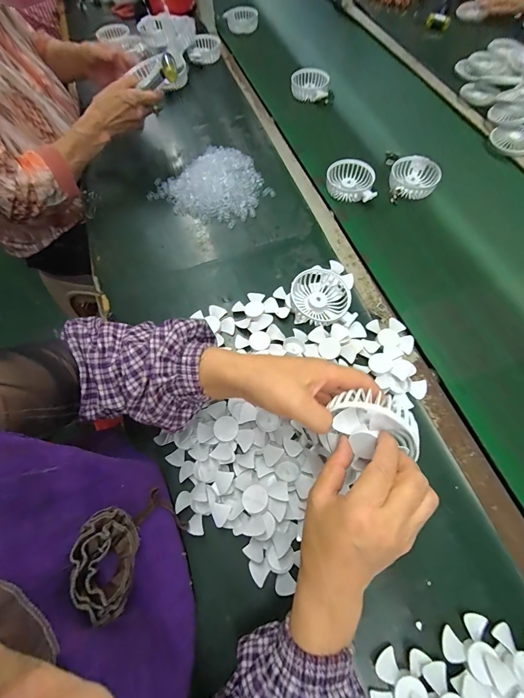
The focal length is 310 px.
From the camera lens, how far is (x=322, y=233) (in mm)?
578

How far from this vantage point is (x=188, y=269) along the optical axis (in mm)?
562

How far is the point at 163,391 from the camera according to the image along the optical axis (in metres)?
0.312

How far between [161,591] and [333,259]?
507 mm

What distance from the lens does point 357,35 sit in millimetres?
1090

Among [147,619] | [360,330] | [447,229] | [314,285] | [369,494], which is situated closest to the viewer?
[369,494]

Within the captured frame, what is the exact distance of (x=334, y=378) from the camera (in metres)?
0.290

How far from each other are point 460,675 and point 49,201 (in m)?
0.896

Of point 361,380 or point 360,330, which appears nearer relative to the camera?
point 361,380

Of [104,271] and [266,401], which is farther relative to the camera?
[104,271]

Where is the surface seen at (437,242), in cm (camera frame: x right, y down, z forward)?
(32.5, -19.8, 57.9)

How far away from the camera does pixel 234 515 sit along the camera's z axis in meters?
0.371

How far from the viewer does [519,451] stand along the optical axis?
47.5 cm

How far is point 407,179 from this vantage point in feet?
2.104

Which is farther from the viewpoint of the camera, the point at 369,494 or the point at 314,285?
the point at 314,285

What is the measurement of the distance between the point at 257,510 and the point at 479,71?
1.179m

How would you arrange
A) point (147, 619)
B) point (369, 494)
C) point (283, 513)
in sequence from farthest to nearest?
point (283, 513) > point (147, 619) > point (369, 494)

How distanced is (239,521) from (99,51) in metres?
0.930

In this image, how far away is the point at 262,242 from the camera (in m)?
0.582

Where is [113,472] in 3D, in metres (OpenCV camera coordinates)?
(-0.140, 0.116, 0.294)

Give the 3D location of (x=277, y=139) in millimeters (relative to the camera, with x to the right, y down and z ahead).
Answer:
(36, -485, 724)

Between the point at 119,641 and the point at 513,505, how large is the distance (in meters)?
0.439

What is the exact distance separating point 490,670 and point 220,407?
38.7cm
